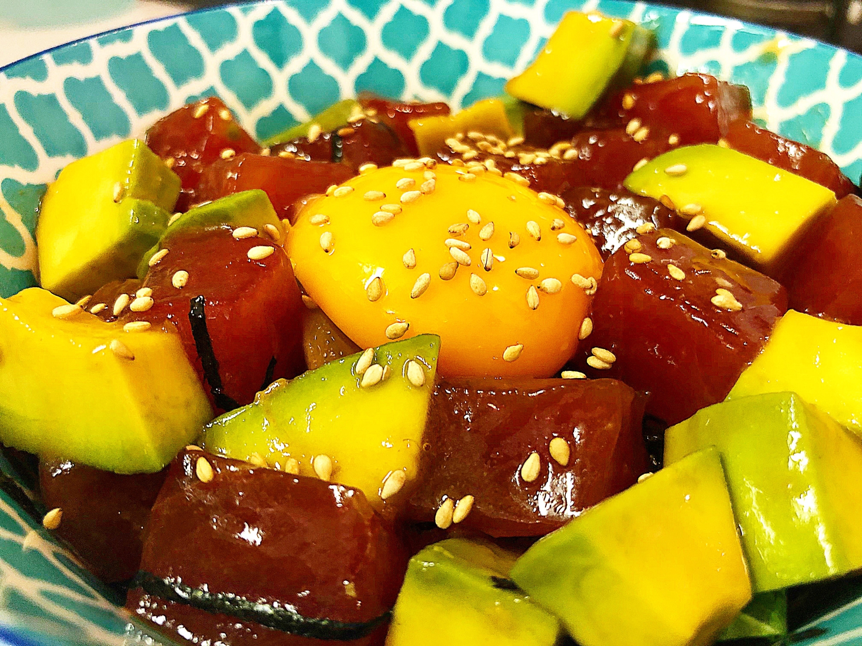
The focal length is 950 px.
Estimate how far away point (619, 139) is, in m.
0.161
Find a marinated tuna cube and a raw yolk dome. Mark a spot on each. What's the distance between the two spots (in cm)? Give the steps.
Marinated tuna cube: pixel (526, 452), depth ≈ 10.4 cm
Raw yolk dome: pixel (450, 266), depth ≈ 11.7 cm
Gap across the image ≈ 2.3 cm
Depth gap = 11.7 - 10.4 = 1.3 cm
Straight-line distance = √(gap across the image² + depth gap²) = √(2.3² + 1.3²) = 2.6 cm
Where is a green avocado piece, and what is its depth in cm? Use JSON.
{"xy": [340, 420], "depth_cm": 10.4}
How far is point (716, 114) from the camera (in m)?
0.158
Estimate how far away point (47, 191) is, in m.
0.149
